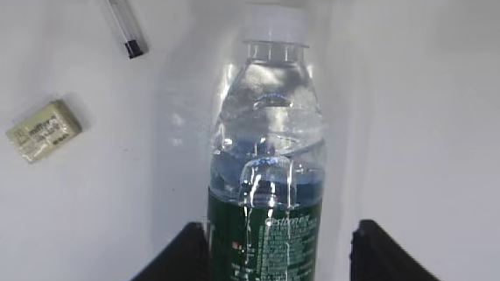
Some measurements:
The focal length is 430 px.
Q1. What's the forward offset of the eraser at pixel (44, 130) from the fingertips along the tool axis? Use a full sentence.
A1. Ignoring sideways offset, the eraser at pixel (44, 130) is ahead of the fingertips along the approach axis by 4.8 inches.

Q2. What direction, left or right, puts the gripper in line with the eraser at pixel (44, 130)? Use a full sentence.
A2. Relative to the gripper, the eraser at pixel (44, 130) is on the left.

